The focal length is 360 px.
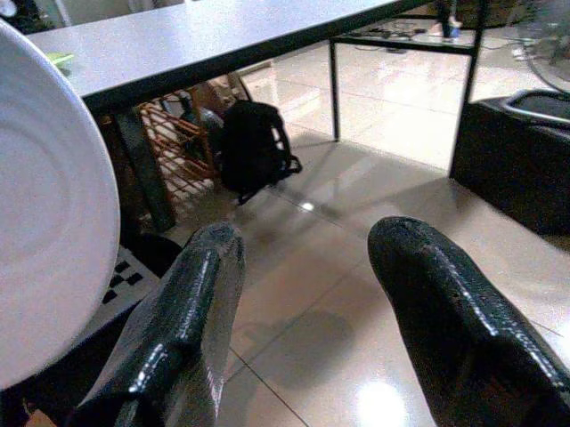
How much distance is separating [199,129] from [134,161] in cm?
34.4

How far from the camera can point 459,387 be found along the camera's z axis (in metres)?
0.064

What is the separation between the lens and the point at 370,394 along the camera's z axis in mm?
802

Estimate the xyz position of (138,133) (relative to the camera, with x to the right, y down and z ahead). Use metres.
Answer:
(-0.425, -0.214, 1.045)

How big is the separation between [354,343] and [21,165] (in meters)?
0.857

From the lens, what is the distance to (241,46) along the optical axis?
0.465 metres

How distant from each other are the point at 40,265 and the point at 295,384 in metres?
0.782

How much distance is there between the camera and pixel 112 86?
0.383 meters

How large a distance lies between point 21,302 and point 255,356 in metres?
0.807

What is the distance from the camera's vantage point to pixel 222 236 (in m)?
0.085

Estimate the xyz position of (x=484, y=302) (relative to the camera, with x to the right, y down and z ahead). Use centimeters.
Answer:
(3.4, 1.6, 6.1)

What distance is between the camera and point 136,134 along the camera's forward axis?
3.418ft

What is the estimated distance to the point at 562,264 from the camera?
3.159 ft

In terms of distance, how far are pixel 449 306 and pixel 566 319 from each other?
103.3cm

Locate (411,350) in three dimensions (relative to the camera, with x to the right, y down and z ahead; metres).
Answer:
(0.029, 0.032, 0.080)

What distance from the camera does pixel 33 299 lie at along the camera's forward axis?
18.3cm

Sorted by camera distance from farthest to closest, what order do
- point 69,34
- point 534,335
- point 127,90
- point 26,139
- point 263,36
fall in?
point 69,34 > point 263,36 > point 127,90 > point 26,139 > point 534,335

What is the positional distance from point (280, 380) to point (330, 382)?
0.121 meters

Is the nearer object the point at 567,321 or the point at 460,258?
the point at 460,258

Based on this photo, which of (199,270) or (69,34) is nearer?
(199,270)

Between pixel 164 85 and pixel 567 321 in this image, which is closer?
pixel 164 85

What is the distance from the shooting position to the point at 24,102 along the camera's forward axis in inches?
6.62

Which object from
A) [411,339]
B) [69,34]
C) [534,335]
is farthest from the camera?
[69,34]
